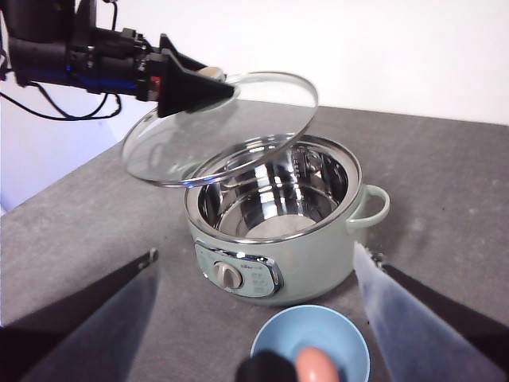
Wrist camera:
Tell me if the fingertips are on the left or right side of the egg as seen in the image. Left.
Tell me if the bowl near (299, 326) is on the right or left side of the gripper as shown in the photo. Right.
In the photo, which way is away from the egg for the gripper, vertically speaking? Up.
